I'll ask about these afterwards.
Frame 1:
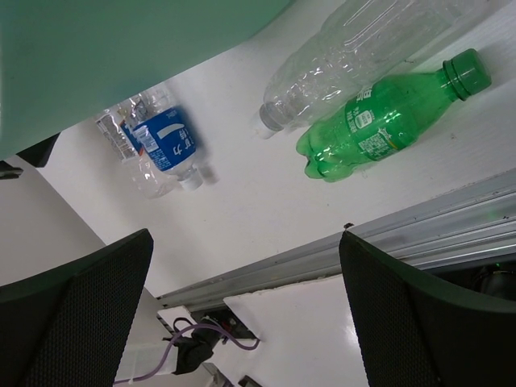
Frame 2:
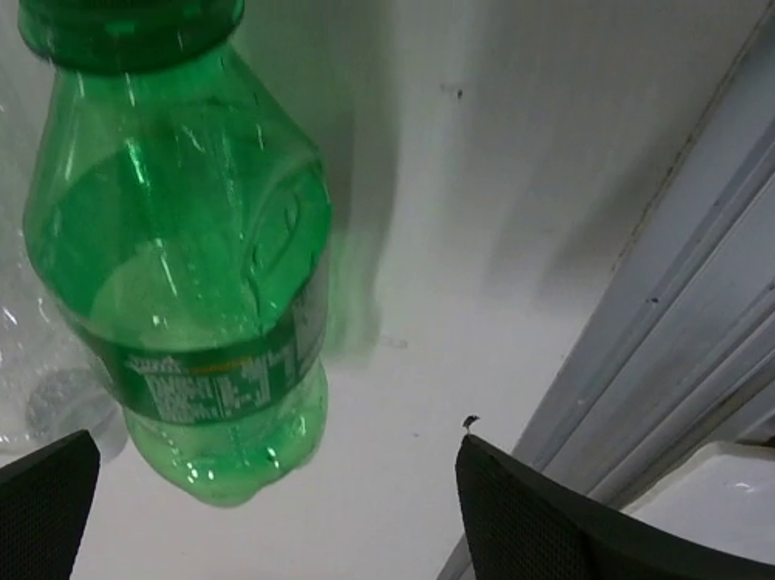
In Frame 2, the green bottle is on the left.
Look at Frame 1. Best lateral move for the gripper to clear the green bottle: left.
